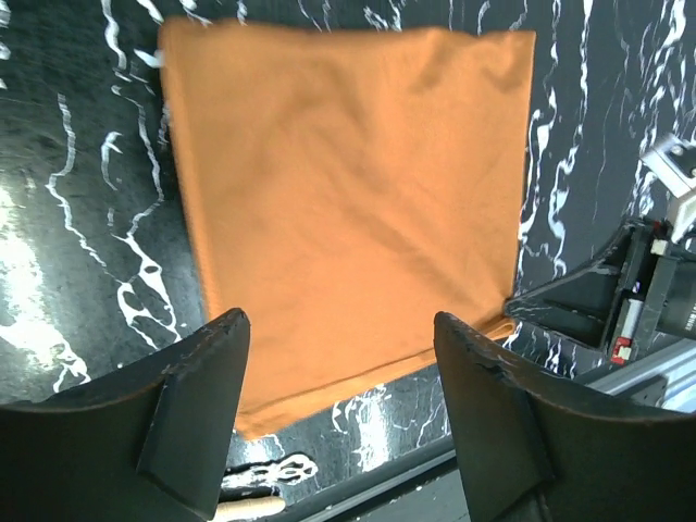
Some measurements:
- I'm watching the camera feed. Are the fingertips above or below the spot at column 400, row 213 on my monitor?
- below
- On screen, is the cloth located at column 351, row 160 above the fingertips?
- yes
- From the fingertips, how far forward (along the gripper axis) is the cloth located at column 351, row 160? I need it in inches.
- 5.5 inches
